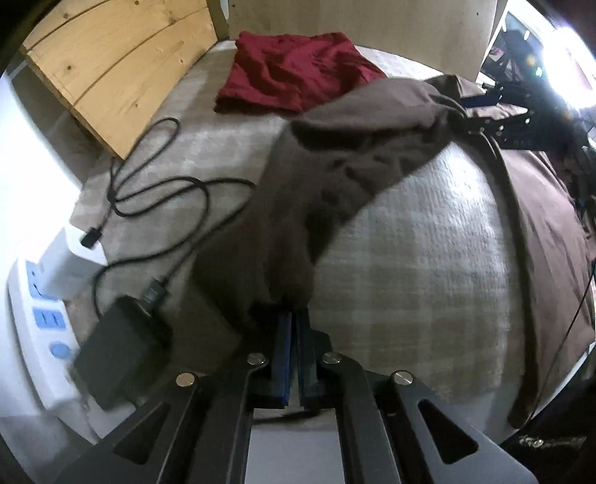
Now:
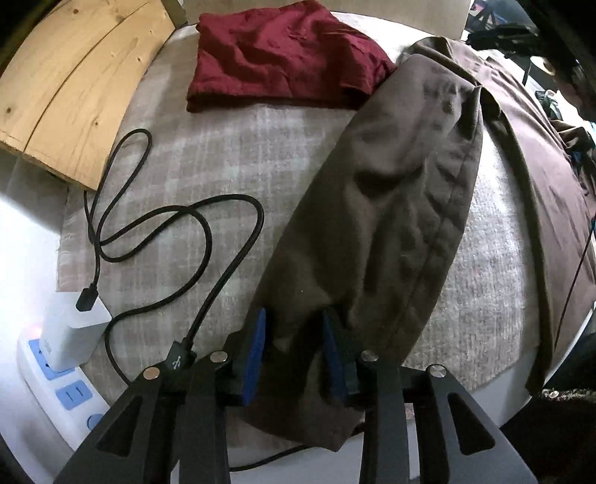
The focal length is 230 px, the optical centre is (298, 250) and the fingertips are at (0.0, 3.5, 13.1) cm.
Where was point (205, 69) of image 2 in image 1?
[234, 78]
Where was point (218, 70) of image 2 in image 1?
[245, 81]
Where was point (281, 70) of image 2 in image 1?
[297, 89]
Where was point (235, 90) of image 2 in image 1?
[255, 99]
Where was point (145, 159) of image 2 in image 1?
[170, 142]
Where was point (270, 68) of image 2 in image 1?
[288, 86]
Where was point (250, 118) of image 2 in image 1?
[263, 123]
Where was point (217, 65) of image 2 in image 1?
[245, 77]
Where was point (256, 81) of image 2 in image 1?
[275, 95]
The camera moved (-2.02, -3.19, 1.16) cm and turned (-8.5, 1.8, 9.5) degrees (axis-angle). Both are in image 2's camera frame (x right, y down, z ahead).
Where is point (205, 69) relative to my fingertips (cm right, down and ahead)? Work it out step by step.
Same point in image 1: (234, 78)
Lens distortion: too large to triangulate
Depth by eye ≈ 14.6 cm
Right of the camera ≈ -8.4 cm
Down from the camera ≈ -16.4 cm
From the fingertips = (right, down, depth) − fingertips = (-8.4, -16.4, 14.6) − (0.0, 3.5, 13.1) = (-8.4, -19.9, 1.5) cm
Would closing now pinch that exact spot? no
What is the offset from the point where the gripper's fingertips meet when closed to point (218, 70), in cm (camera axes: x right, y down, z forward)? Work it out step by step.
Same point in image 1: (245, 81)
Lens distortion: too large to triangulate
Depth by eye ≈ 15.1 cm
Right of the camera ≈ -7.2 cm
Down from the camera ≈ -16.3 cm
From the fingertips = (right, down, depth) − fingertips = (-7.2, -16.3, 15.1) − (0.0, 3.5, 13.1) = (-7.2, -19.8, 2.0) cm
Would closing now pinch that exact spot? no
